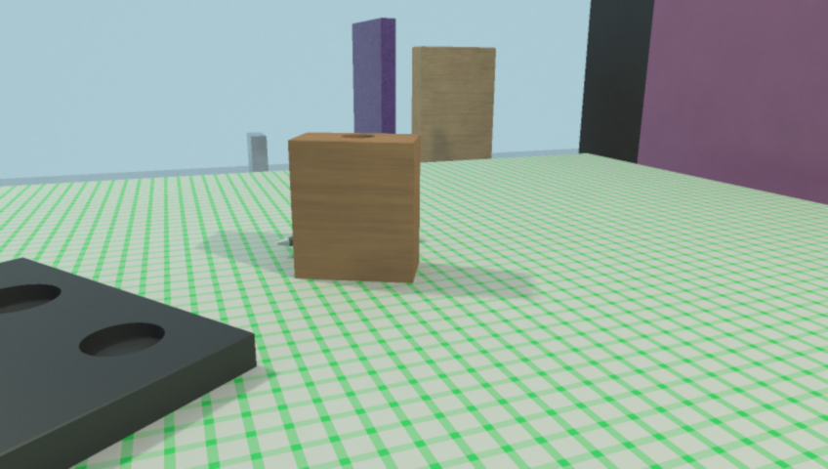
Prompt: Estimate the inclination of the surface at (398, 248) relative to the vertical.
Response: About 0 degrees

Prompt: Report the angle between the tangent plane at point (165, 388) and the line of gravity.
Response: About 0 degrees

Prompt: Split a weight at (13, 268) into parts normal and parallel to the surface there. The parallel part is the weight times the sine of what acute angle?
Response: About 0 degrees

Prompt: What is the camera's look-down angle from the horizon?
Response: About 16 degrees

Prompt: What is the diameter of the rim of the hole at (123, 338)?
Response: About 3 cm

